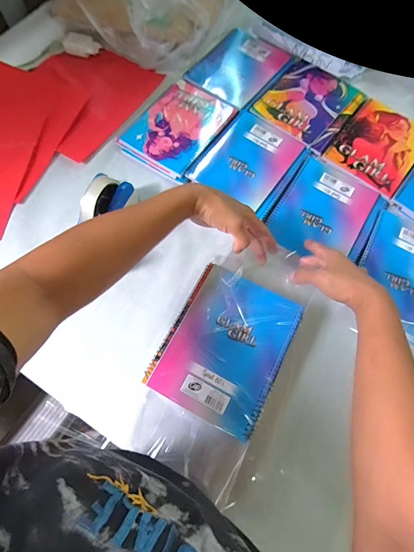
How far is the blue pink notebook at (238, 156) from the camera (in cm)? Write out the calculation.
Edge pixels: (273, 125), (225, 194)
Physical size: about 15.8 cm
Size in the image = sqrt((273 - 225)^2 + (194 - 125)^2) = 84 px
Focal length: about 310 px
Depth = focal length * physical size / size in the image = 310 * 15.8 / 84 = 58.3 cm
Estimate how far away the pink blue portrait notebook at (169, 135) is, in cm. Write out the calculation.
Edge pixels: (206, 92), (145, 163)
Physical size: about 18.4 cm
Size in the image = sqrt((206 - 145)^2 + (163 - 92)^2) = 94 px
Depth = focal length * physical size / size in the image = 310 * 18.4 / 94 = 60.7 cm
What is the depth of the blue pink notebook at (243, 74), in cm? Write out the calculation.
Edge pixels: (184, 78), (290, 57)
Physical size: about 23.8 cm
Size in the image = sqrt((290 - 184)^2 + (78 - 57)^2) = 108 px
Depth = focal length * physical size / size in the image = 310 * 23.8 / 108 = 68.3 cm
